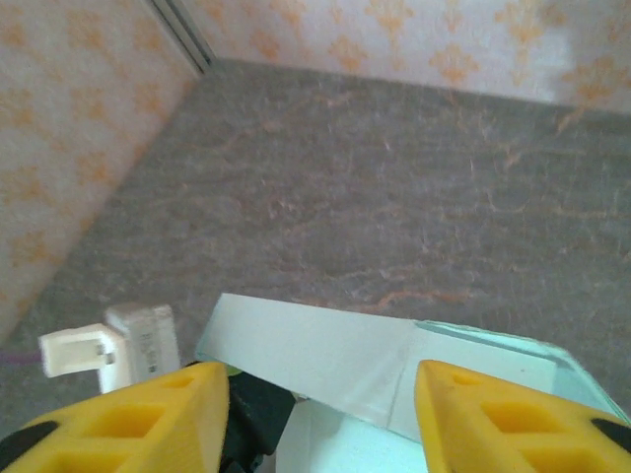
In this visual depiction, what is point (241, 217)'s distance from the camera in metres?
0.486

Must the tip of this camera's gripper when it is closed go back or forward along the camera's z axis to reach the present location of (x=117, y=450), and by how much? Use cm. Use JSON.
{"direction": "back", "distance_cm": 3.5}

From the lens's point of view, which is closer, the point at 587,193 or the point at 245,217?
the point at 587,193

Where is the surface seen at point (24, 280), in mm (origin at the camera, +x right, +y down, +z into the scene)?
(-420, 67, 542)

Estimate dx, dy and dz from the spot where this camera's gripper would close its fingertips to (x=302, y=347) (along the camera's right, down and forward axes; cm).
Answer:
(-0.8, 1.6, 8.1)

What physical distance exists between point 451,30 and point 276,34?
0.828ft

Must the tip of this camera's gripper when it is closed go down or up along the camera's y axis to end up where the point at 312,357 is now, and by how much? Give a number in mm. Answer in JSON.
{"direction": "down", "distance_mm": 19}

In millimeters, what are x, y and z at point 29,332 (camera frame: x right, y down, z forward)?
(-389, 133, 511)

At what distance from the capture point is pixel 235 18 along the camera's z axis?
55.6 cm

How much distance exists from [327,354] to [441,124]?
37.1cm

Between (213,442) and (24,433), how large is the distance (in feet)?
0.116

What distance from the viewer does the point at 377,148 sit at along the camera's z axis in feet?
1.534

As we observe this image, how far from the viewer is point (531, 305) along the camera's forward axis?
338 mm

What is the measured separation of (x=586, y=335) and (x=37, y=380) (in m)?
0.597

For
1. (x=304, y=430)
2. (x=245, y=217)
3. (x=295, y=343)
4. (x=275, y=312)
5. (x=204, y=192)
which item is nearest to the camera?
(x=295, y=343)

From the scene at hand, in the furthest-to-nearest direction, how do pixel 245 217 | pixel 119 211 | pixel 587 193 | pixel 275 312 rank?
pixel 119 211
pixel 245 217
pixel 587 193
pixel 275 312

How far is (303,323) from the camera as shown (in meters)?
0.183

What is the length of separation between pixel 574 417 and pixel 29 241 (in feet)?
2.134

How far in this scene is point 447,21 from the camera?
1.312 ft

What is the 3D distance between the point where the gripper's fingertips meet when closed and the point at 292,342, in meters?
0.090

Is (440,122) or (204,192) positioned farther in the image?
(204,192)

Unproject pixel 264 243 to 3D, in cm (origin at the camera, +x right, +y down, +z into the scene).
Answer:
(-6.5, 1.2, 45.6)

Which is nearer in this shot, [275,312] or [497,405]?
[497,405]

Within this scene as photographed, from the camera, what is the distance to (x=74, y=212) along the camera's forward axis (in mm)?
574

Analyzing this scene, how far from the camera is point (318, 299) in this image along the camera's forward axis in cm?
40.4

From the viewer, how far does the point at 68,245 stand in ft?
1.882

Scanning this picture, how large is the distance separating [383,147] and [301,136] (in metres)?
0.116
